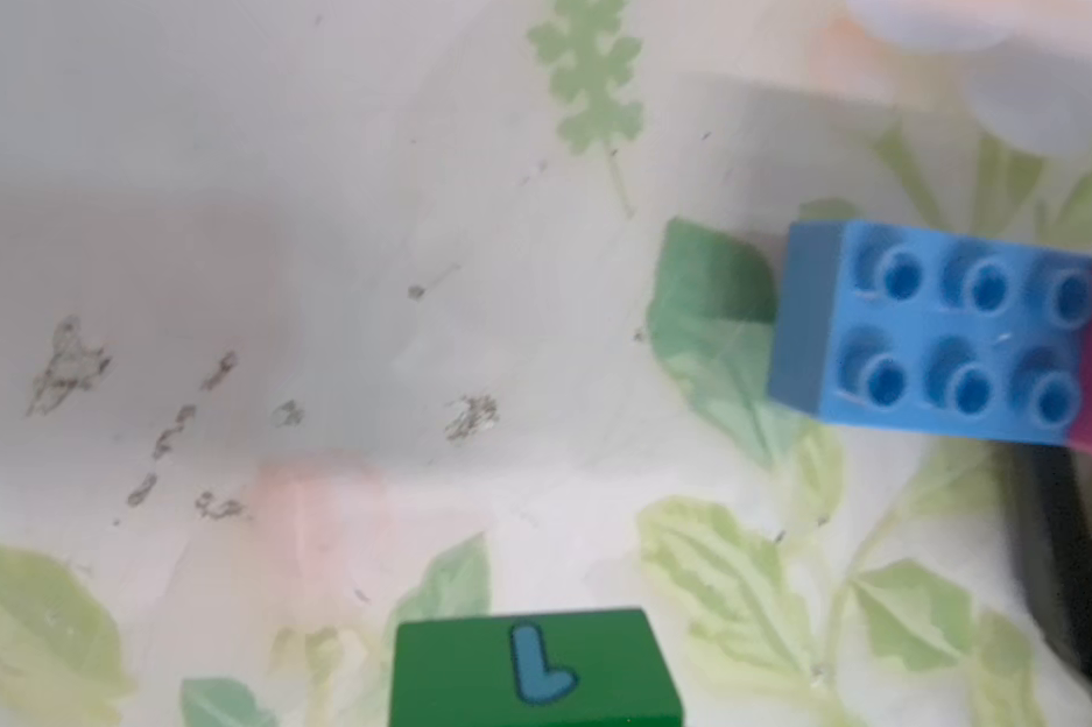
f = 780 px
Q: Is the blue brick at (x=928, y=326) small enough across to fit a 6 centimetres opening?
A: Yep.
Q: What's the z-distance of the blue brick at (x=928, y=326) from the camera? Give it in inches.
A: 5.2 inches.
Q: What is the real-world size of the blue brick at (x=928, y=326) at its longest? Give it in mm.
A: 53 millimetres.
